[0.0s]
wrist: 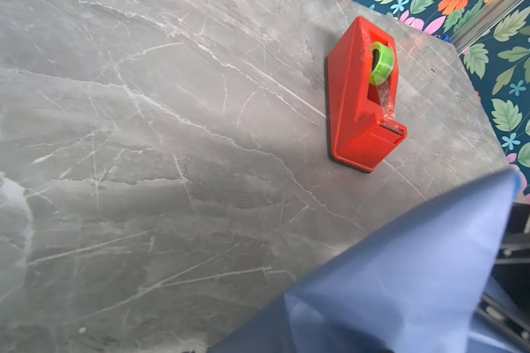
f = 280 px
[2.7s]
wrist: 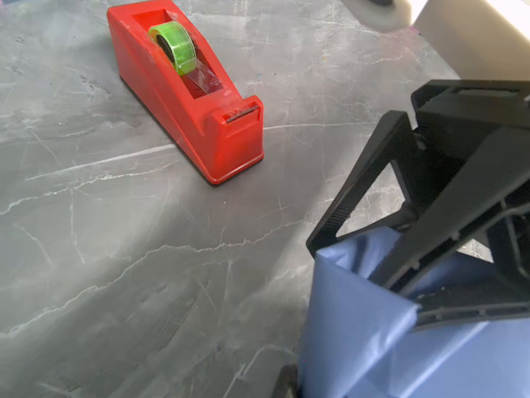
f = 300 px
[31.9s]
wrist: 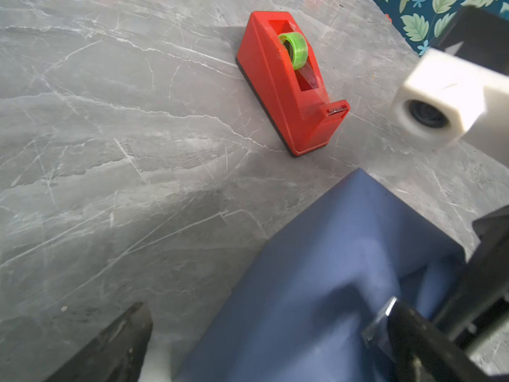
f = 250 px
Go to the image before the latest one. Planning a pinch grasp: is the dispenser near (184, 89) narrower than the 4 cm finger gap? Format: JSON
{"estimate": false}
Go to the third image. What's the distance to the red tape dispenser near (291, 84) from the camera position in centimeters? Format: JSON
{"estimate_cm": 27.5}
